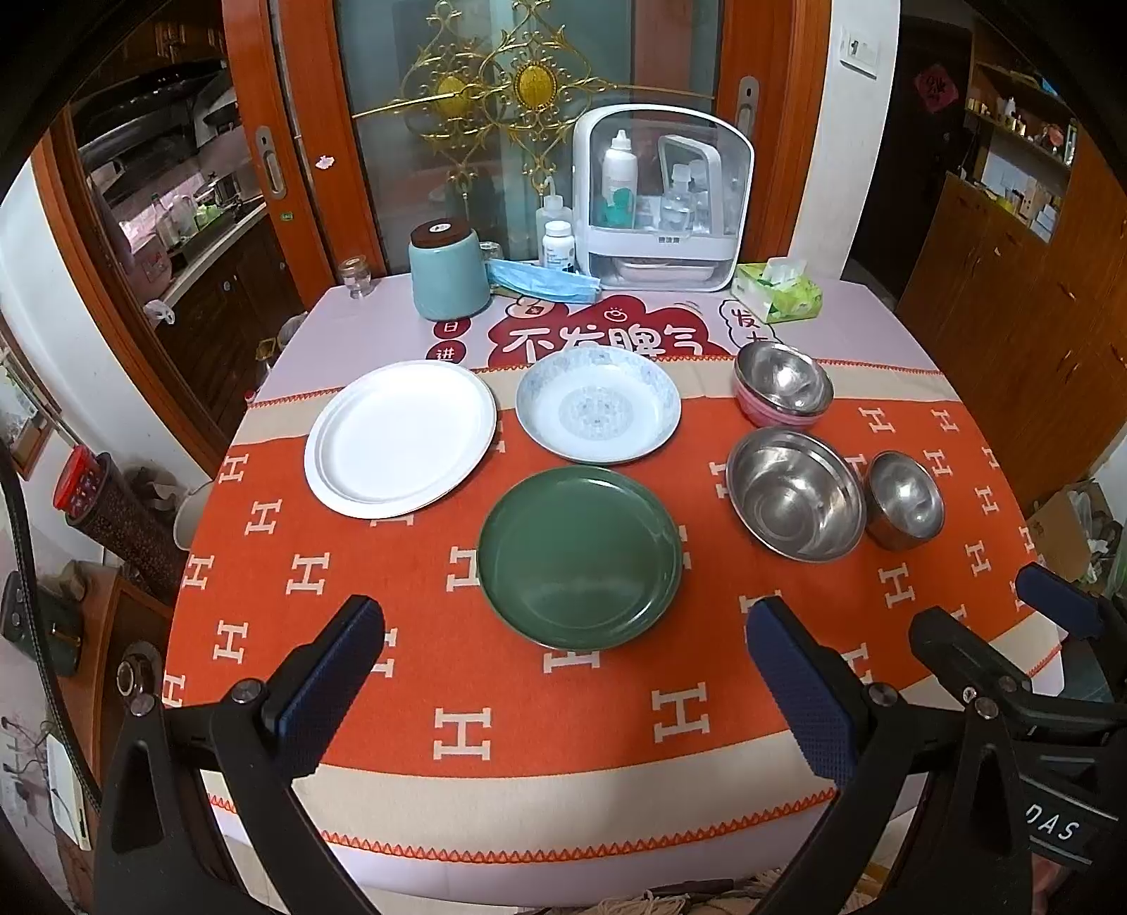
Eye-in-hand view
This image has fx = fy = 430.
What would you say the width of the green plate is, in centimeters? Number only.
17.9
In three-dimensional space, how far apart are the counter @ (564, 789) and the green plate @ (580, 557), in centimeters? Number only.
20.1
